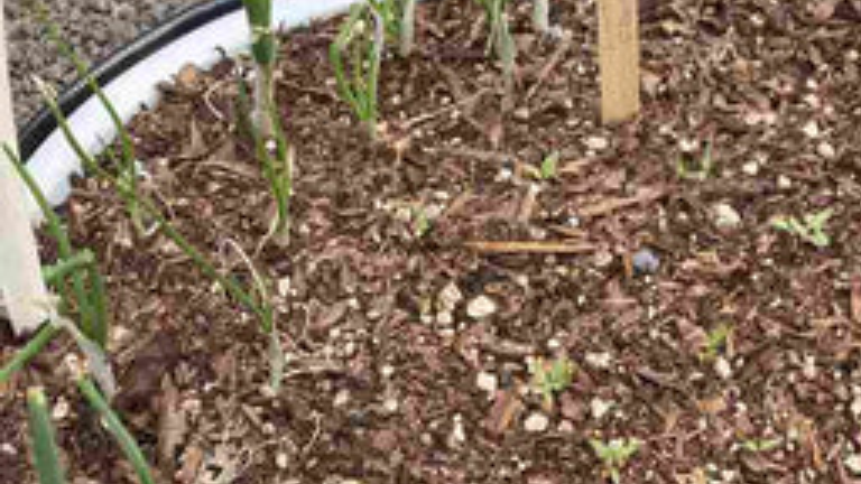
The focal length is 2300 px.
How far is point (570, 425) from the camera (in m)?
0.933
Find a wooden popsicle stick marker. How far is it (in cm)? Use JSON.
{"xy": [617, 28], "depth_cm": 97.5}
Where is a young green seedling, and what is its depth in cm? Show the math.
Pixel: (149, 203)
Opposite edges: (38, 8), (280, 381)
Size in pixels = √((280 − 38)² + (381 − 8)²) = 445 px
Actual size ≈ 18.5 cm
Distance from the camera = focal length × actual size / size in pixels = 2300 × 18.5 / 445 = 95.6 cm
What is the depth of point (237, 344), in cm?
95.1
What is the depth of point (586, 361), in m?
0.950
